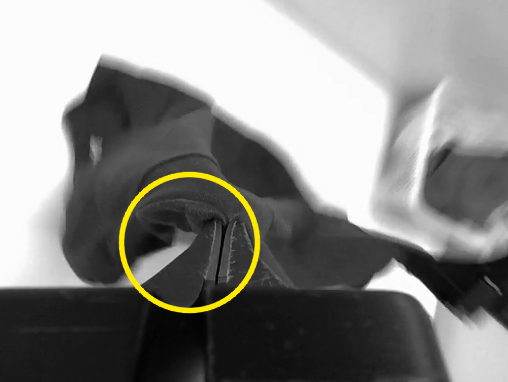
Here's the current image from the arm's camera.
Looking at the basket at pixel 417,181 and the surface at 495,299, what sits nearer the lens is the surface at 495,299.
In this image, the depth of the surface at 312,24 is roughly 25 in.
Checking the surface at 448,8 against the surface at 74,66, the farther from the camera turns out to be the surface at 448,8.
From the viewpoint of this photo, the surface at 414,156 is 26 in away.
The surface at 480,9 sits 20 in from the camera.
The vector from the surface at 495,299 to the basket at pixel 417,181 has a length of 11 in.
